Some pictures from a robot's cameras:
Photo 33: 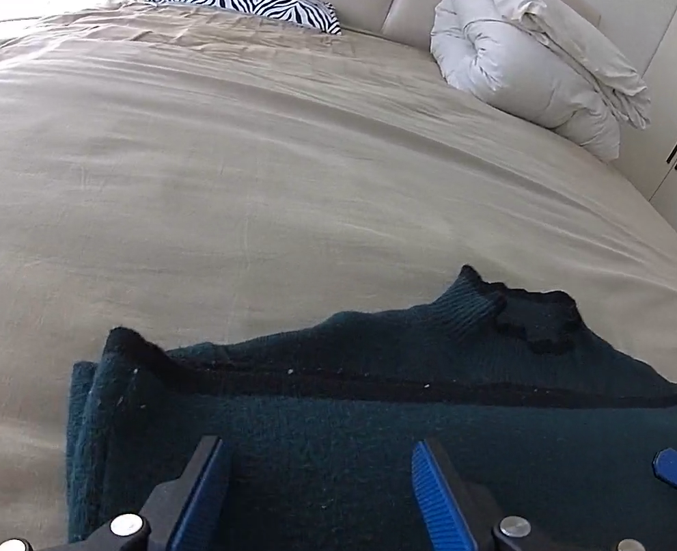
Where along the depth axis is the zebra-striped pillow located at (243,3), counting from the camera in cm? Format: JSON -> {"estimate_cm": 109.4}
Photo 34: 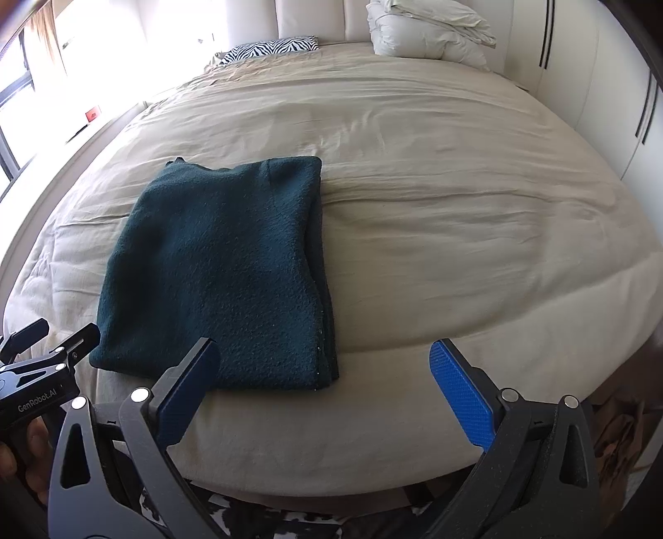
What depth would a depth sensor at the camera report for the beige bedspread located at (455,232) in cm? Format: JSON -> {"estimate_cm": 24.0}
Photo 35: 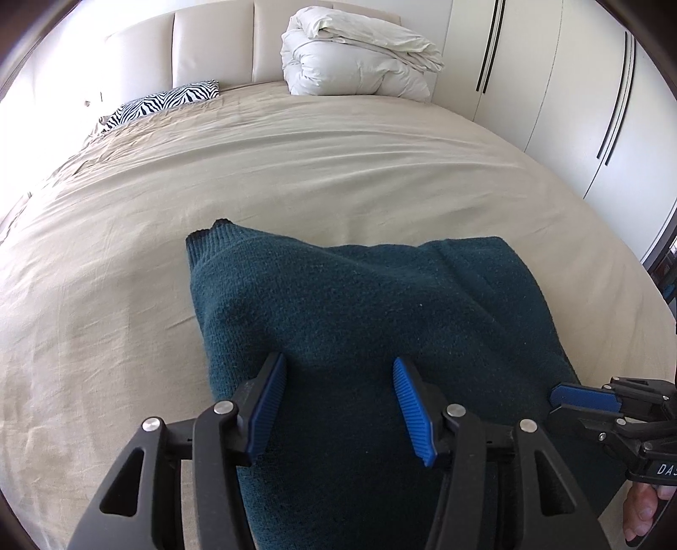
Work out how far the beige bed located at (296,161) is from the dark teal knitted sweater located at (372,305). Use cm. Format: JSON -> {"estimate_cm": 25.5}
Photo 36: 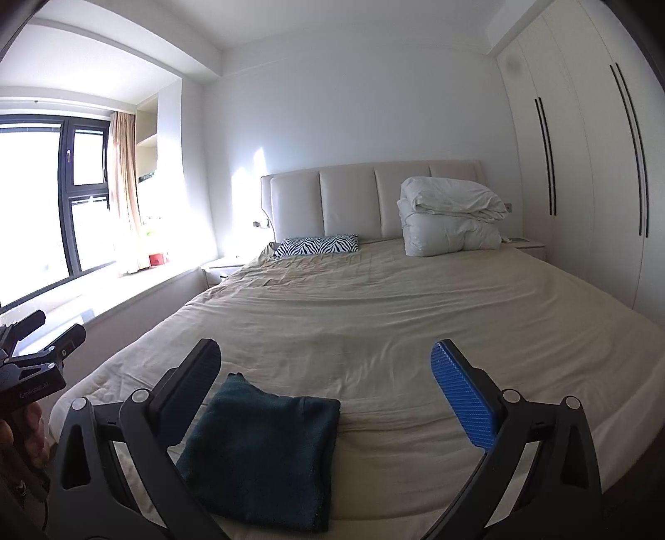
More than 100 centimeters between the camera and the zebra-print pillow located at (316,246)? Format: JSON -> {"estimate": true}
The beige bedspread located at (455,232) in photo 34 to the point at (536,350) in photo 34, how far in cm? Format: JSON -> {"estimate_cm": 14.6}
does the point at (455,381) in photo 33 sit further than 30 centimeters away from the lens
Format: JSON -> {"estimate": false}
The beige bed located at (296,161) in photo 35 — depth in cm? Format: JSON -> {"estimate_cm": 29.9}
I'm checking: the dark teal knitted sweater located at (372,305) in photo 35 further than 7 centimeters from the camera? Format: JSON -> {"estimate": true}
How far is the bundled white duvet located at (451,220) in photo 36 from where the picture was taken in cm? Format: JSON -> {"estimate_cm": 119.5}
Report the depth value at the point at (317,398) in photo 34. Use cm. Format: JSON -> {"estimate_cm": 16.4}
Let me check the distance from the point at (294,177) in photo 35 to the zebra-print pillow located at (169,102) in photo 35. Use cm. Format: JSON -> {"estimate_cm": 115.3}
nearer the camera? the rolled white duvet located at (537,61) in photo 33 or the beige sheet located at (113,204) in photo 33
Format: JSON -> {"estimate": "beige sheet"}
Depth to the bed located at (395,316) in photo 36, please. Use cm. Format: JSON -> {"estimate_cm": 73.0}
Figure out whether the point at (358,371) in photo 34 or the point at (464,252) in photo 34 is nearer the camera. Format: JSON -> {"estimate": "point at (358,371) in photo 34"}
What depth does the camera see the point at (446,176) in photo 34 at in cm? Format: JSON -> {"estimate_cm": 27.9}
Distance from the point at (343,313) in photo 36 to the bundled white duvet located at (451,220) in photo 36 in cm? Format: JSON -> {"estimate_cm": 80.8}
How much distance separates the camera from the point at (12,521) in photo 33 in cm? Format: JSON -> {"estimate_cm": 8.2}
